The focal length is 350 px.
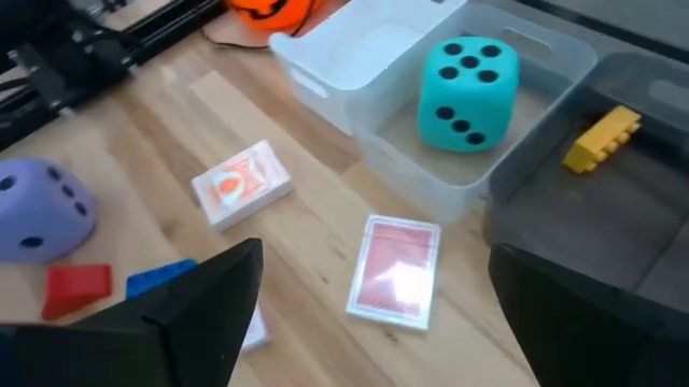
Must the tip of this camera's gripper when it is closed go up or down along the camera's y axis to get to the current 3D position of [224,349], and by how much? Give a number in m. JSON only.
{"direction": "down", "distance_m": 0.018}

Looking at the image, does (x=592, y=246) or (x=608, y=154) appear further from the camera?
(x=608, y=154)

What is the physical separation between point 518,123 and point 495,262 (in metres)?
0.316

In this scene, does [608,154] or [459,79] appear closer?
[459,79]

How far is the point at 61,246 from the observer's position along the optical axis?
360 millimetres

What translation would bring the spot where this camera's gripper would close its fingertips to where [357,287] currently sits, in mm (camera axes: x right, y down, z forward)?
(1, 60, 184)

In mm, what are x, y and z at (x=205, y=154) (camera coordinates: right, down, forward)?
(-166, -48, 418)

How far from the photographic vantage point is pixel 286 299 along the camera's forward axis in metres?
0.315

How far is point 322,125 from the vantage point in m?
0.413

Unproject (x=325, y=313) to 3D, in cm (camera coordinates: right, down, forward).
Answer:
(-1.6, 10.4, 30.4)

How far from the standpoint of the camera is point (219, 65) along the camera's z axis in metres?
0.500

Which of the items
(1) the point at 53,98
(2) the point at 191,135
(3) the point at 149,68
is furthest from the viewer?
(3) the point at 149,68

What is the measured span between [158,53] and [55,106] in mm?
159

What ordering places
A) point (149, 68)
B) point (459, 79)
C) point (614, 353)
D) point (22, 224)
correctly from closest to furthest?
point (614, 353) < point (459, 79) < point (22, 224) < point (149, 68)

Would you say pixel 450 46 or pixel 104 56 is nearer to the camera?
pixel 450 46

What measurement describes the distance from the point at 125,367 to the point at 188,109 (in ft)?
1.539

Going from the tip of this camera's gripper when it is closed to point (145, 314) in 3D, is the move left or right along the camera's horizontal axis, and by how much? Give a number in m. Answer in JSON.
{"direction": "left", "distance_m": 0.045}

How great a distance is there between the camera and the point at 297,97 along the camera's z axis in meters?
0.434

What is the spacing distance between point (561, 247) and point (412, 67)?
0.221 metres

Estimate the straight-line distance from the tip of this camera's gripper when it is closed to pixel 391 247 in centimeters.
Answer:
20.1

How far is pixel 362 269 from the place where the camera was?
0.300 metres

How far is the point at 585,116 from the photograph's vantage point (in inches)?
13.88

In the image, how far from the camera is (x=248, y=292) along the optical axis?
9.4 cm

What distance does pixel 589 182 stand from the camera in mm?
325

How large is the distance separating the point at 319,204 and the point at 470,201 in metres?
0.149

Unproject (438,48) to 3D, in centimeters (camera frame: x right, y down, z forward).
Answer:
(8.7, -13.4, 32.0)

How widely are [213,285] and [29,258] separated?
404 millimetres
